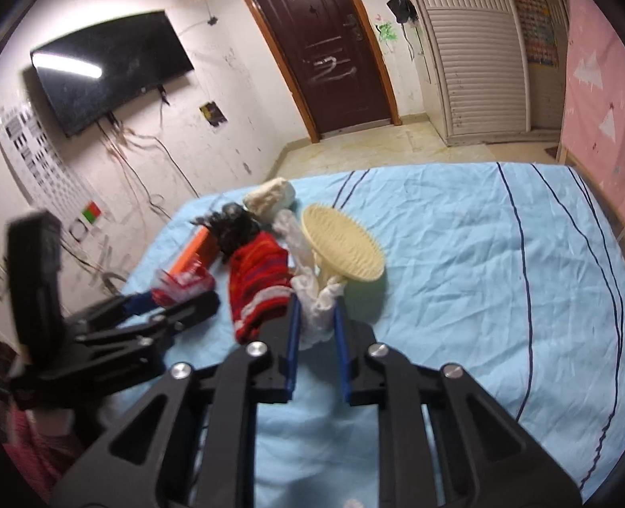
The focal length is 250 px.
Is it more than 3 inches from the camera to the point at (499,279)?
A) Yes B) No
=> A) Yes
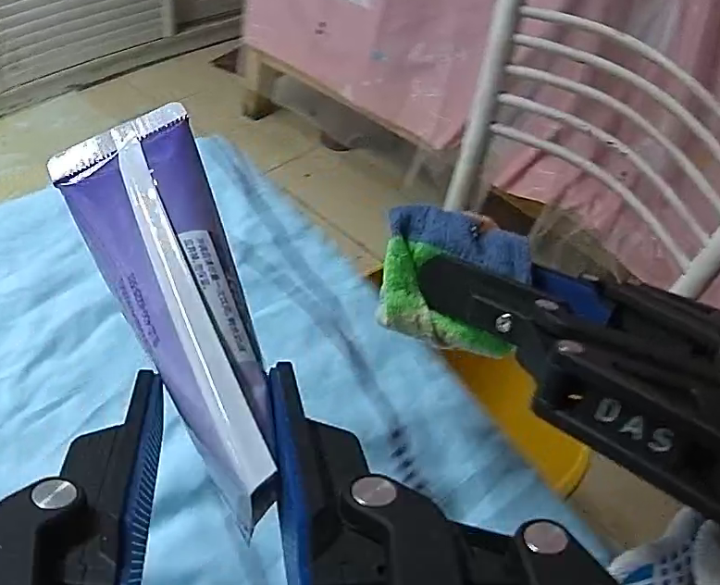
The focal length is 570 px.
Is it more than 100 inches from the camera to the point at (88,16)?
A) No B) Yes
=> A) No
